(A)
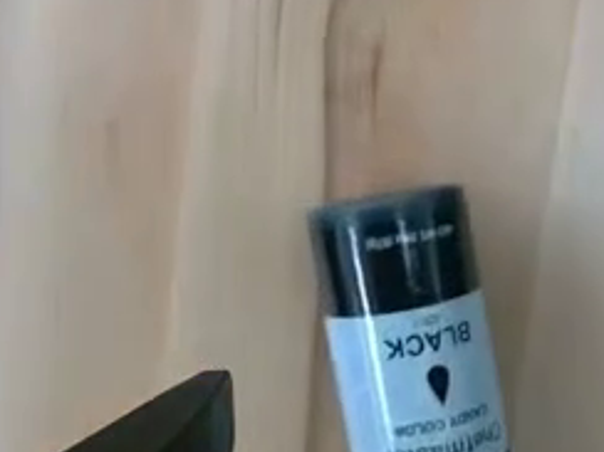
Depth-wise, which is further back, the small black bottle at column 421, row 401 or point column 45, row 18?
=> point column 45, row 18
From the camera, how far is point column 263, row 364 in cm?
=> 19.9
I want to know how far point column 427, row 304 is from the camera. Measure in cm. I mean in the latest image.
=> 16.0
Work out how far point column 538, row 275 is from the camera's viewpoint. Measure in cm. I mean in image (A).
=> 19.1
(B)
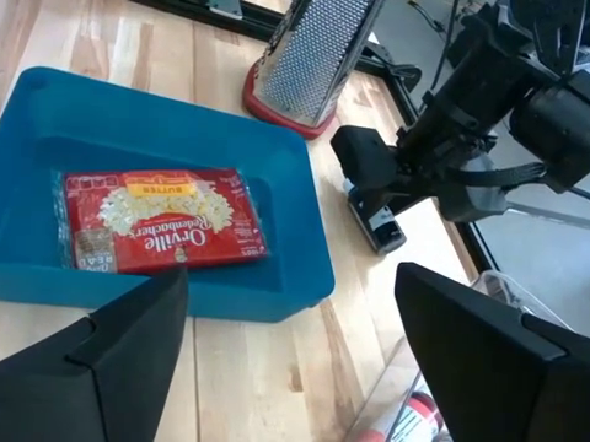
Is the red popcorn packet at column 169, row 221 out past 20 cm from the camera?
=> Yes.
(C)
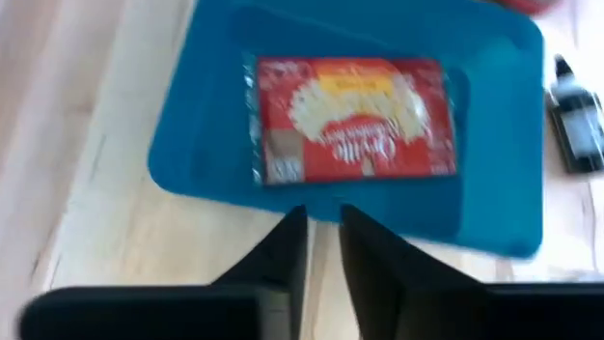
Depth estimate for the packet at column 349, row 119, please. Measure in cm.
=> 24.7
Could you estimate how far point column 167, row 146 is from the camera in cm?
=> 18.6
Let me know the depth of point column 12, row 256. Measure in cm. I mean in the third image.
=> 20.1
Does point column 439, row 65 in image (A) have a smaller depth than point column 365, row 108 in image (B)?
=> Yes.
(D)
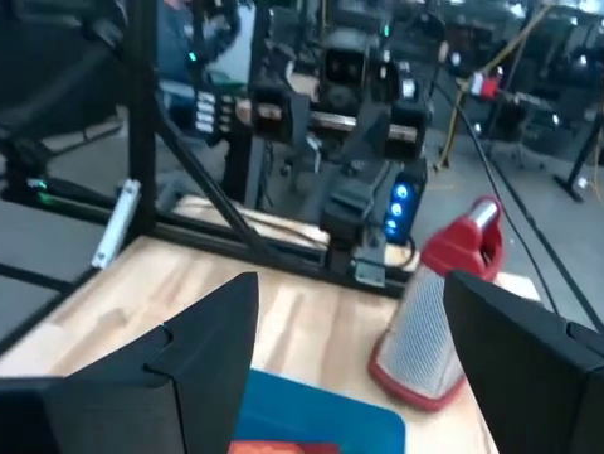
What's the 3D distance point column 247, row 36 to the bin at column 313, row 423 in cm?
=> 218.2
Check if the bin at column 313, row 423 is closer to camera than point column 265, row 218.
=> Yes.
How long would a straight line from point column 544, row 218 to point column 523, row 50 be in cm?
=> 175.0
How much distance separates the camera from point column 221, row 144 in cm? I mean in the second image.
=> 39.7
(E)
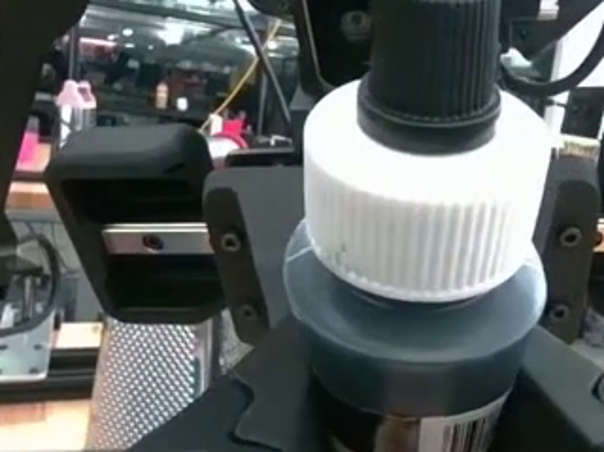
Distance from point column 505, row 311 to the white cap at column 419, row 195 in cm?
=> 2.0
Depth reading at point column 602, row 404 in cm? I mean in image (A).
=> 19.1
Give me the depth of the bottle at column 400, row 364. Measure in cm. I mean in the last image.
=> 6.8
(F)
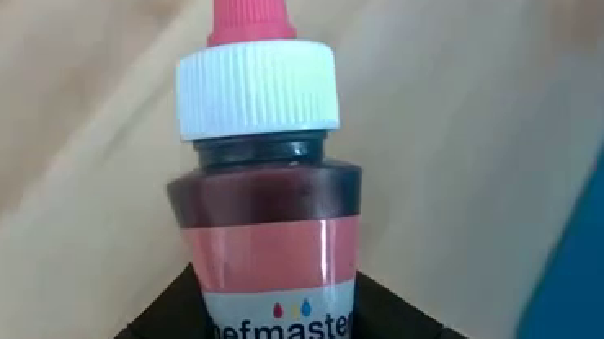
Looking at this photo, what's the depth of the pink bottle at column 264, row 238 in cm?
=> 7.6
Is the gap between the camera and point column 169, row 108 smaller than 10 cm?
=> No.
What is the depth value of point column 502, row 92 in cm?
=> 18.2
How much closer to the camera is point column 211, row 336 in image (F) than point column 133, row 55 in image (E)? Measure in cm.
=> 426.4
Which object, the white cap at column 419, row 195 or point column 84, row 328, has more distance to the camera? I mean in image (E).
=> point column 84, row 328
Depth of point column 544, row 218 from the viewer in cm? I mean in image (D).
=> 323.6
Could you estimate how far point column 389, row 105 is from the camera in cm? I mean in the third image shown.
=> 25.6
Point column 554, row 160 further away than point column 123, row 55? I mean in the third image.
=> Yes.
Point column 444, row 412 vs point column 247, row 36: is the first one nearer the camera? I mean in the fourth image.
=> Yes.
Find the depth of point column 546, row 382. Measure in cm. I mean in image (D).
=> 6.5
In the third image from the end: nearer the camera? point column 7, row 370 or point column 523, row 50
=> point column 7, row 370
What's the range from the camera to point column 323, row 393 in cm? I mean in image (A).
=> 19.8
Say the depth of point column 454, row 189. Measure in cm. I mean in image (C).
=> 27.5
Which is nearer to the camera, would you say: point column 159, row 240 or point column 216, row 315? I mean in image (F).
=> point column 216, row 315
